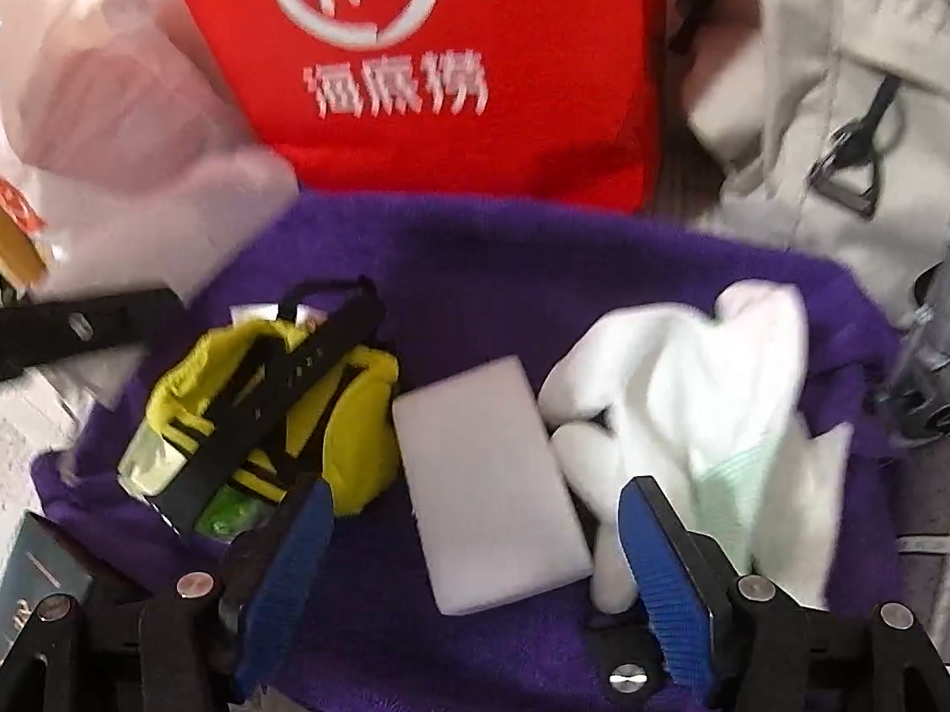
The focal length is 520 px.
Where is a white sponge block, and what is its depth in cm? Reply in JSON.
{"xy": [500, 531], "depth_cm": 15.6}
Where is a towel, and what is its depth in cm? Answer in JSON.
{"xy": [496, 694], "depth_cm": 14.8}
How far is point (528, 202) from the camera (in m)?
0.23
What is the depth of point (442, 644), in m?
0.16
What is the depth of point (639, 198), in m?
0.23
